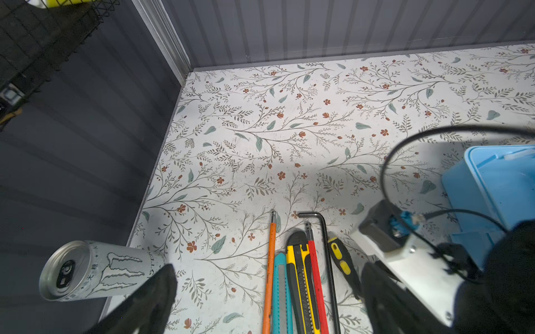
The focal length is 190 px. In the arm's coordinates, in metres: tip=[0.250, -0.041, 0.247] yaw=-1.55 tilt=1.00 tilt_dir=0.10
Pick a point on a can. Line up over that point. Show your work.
Can: pixel (90, 269)
Spot straight below the gripper: (284, 281)
Gap right in the picture ≈ -0.202 m
Gap up in the picture ≈ 0.011 m
Picture right, in the arm's axes = (cos(yaw), sin(yaw)) = (cos(-1.55), sin(-1.55)) = (0.021, -1.000)
Picture up, in the arm's axes = (-sin(yaw), cos(yaw)) = (1.000, 0.021)
Move = gap right × picture right + gap up × picture up = -0.202 × (0.021, -1.000) + 0.011 × (1.000, 0.021) = (0.007, 0.202) m
Target = tip + move = (0.250, -0.041) + (0.007, 0.202) = (0.257, 0.161) m
Distance to move = √(0.007² + 0.202²) = 0.202 m
Lined up before the move (within 0.02 m)? 0.202 ≥ 0.02, so no
